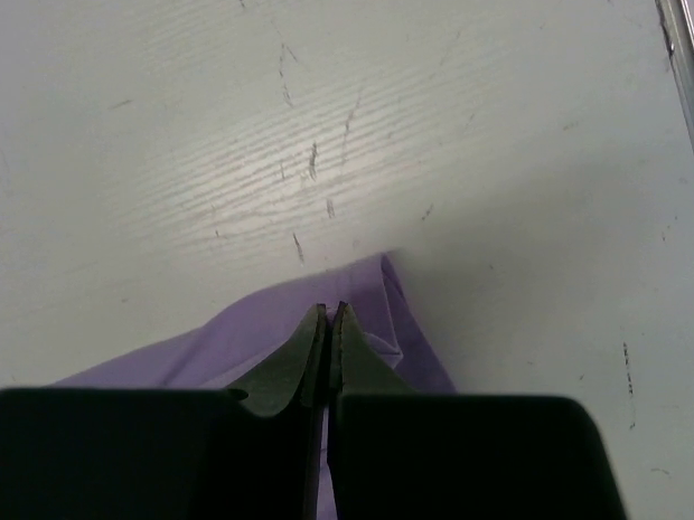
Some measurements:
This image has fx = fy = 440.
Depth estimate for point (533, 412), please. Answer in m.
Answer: 0.033
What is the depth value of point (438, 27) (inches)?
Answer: 7.8
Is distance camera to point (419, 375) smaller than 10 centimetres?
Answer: no
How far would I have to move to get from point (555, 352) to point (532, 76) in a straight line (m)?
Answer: 0.132
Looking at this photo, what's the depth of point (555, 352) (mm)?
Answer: 214
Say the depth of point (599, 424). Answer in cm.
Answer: 21.7
